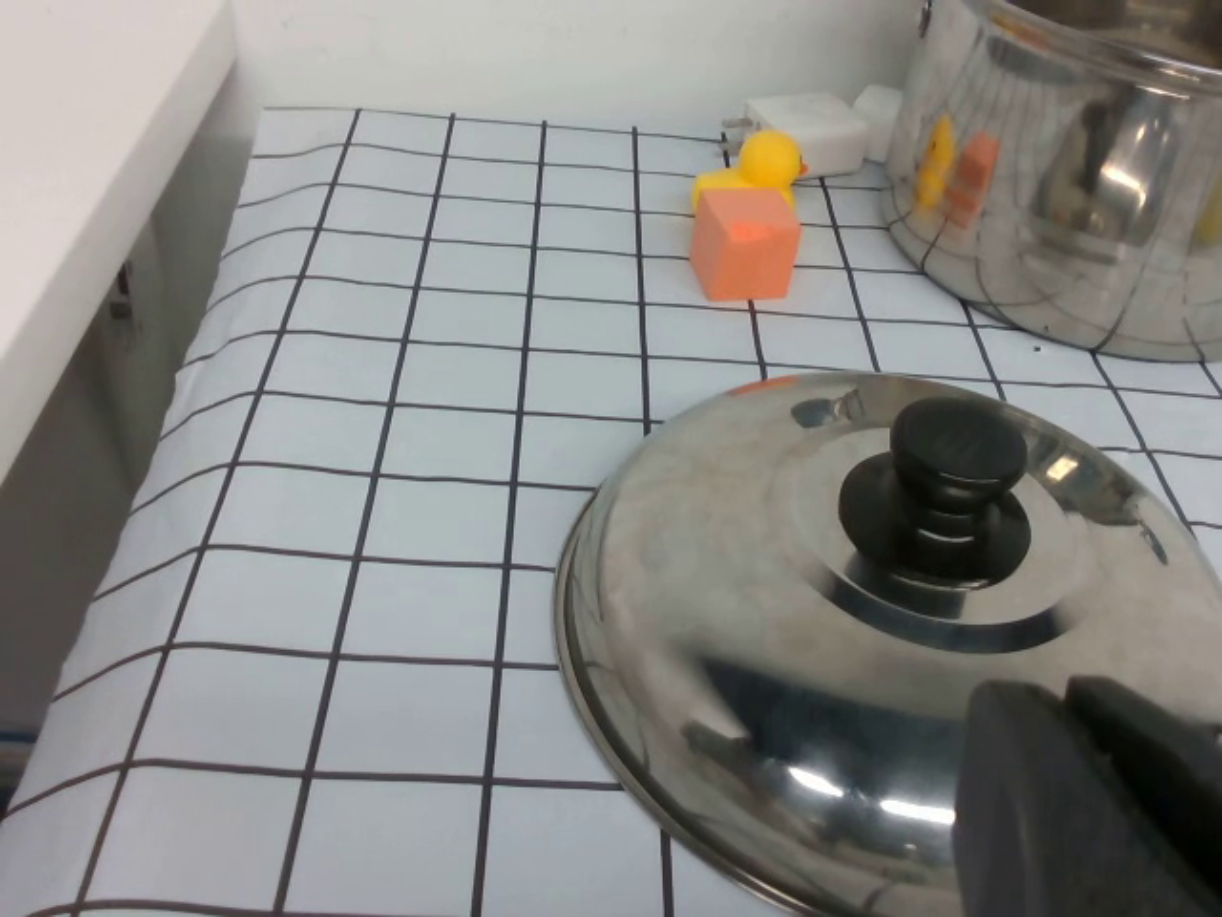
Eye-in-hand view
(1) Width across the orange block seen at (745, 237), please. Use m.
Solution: Close to 0.047 m.
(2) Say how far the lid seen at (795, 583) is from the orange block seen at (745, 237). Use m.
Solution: Close to 0.212 m.
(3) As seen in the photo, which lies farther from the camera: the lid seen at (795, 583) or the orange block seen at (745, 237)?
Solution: The orange block is further away.
